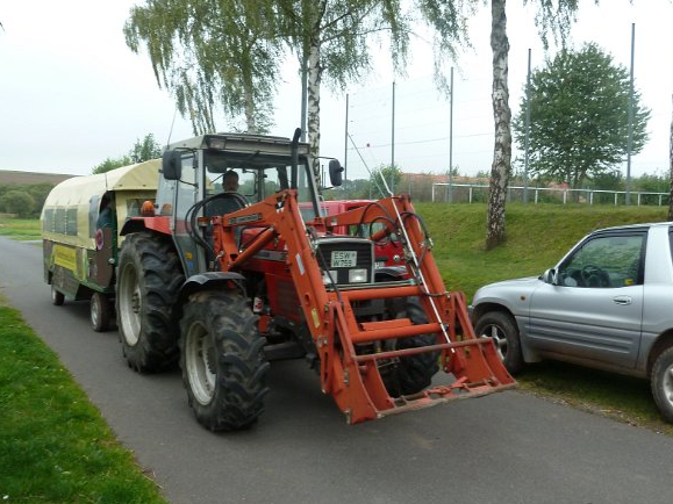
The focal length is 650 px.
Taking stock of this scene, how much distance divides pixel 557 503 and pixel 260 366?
7.78 feet

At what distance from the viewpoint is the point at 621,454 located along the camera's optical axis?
4796 mm

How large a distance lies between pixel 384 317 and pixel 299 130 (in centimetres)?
189

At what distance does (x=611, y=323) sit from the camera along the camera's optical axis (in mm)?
5842

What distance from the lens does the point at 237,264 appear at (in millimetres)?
6171

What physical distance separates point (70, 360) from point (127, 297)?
1.02 metres

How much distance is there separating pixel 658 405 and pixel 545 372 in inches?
72.9

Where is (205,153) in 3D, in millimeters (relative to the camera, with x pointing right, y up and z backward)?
(-1401, 1053, -7068)

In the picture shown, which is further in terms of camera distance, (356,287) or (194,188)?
(194,188)

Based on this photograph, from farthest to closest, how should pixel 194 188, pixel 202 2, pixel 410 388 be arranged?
1. pixel 202 2
2. pixel 194 188
3. pixel 410 388

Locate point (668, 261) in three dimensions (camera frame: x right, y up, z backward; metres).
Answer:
(2.95, -0.09, -5.55)

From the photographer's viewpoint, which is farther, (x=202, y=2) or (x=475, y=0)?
(x=202, y=2)

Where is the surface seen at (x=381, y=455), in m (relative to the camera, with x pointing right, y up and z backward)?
(0.35, -1.55, -4.91)

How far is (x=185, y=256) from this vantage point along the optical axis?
7.11 meters

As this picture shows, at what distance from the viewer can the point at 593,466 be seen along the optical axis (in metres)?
4.59

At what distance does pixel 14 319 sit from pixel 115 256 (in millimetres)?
2297

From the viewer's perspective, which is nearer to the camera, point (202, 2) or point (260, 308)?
point (260, 308)

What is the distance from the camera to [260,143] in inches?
292

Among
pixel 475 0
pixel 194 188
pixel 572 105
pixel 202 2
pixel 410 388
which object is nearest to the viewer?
pixel 410 388

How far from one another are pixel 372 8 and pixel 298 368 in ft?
37.5

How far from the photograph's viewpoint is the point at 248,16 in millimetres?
16852

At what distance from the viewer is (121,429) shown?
562 centimetres

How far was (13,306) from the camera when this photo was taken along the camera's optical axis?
12.9 m
